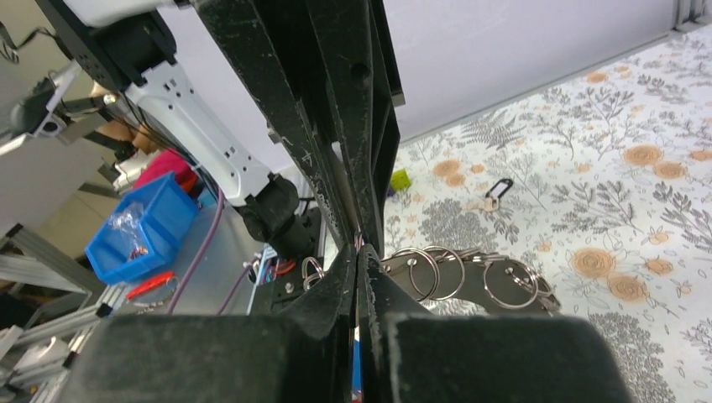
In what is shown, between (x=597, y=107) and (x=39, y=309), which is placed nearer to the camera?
(x=597, y=107)

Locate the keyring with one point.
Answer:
(449, 271)

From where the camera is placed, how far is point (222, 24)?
13.0 cm

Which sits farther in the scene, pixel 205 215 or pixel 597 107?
pixel 205 215

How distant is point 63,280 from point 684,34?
2.714 metres

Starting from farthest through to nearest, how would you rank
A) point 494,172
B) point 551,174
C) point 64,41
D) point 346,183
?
point 494,172 > point 551,174 > point 64,41 > point 346,183

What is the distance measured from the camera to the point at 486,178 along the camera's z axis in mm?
554

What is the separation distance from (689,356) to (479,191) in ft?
0.986

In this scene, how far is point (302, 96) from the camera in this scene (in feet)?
0.496

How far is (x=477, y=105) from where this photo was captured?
788 millimetres

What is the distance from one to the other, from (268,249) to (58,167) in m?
1.909

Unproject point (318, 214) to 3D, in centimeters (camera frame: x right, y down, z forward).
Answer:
(-7.4, 1.6, 65.8)

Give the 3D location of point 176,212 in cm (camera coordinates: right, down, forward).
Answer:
(-42.7, 1.7, 84.5)

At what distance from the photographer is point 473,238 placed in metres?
0.480

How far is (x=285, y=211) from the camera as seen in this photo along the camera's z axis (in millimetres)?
536

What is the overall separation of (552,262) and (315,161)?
355 mm

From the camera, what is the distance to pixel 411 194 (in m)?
0.603

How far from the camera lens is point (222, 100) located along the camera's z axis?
0.769 m
